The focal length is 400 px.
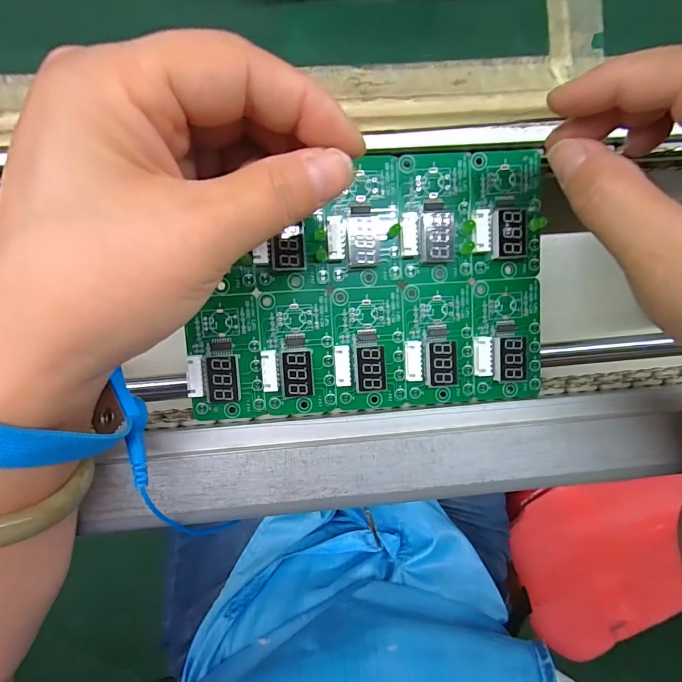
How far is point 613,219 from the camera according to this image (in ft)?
0.490

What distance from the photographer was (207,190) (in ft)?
0.375

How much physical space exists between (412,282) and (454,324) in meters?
0.031

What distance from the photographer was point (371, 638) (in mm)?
192

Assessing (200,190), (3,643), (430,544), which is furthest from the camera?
(430,544)

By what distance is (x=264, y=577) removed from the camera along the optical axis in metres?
0.321

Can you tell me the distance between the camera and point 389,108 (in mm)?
191

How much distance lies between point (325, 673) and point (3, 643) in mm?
141

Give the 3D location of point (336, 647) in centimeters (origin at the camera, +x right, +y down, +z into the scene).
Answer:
(-0.3, 15.4, 18.7)

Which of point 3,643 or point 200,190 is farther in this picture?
point 3,643

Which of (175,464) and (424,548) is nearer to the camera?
(175,464)

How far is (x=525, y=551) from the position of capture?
639 mm

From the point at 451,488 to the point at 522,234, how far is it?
0.133m

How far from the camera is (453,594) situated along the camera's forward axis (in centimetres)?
31.5

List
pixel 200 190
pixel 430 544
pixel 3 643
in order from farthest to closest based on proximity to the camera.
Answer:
pixel 430 544 > pixel 3 643 > pixel 200 190

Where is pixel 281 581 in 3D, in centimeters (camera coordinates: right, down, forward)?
(-5.0, 20.2, 31.4)

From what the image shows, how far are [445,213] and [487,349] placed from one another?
7.2 cm

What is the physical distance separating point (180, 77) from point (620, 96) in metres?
0.139

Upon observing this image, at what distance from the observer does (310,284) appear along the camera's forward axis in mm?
201

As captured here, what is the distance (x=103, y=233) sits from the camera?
0.098 m

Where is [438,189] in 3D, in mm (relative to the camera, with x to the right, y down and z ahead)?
(49, -75, 207)

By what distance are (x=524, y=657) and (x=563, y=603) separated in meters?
0.547

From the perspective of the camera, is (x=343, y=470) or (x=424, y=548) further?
(x=424, y=548)
